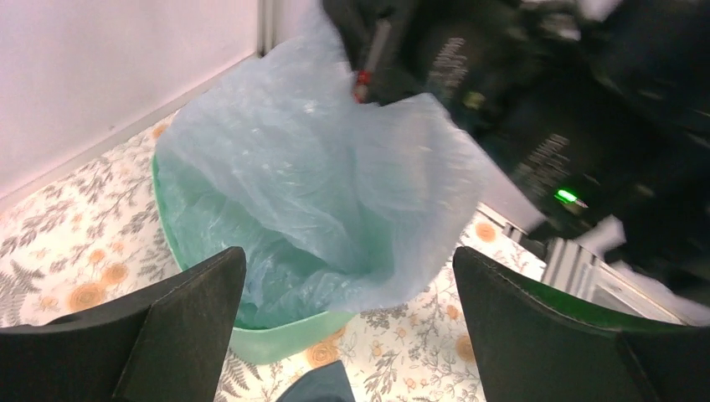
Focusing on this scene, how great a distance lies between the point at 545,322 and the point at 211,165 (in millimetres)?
199

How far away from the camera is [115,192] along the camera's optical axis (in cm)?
54.2

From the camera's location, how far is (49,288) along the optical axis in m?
0.457

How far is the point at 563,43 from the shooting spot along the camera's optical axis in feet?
0.415

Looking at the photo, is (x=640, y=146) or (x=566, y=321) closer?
(x=566, y=321)

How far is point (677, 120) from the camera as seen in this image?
0.341 feet

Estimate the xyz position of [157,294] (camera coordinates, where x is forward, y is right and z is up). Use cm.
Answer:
(9.2, -5.1, -2.3)

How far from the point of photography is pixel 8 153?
0.481m

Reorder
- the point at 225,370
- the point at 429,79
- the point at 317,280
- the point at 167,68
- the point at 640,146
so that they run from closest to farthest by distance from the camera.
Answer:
the point at 640,146
the point at 429,79
the point at 317,280
the point at 225,370
the point at 167,68

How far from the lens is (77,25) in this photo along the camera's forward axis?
0.460 meters

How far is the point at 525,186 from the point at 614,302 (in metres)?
0.662

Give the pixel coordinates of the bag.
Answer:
(326,184)

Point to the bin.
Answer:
(275, 335)

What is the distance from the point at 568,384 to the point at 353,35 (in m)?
0.188

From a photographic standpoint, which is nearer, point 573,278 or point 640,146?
point 640,146

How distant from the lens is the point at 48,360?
54 mm

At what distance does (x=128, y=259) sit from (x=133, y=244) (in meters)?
0.022

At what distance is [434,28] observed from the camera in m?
0.151

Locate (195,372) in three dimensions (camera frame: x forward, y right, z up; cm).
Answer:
(10.2, -4.6, -4.8)
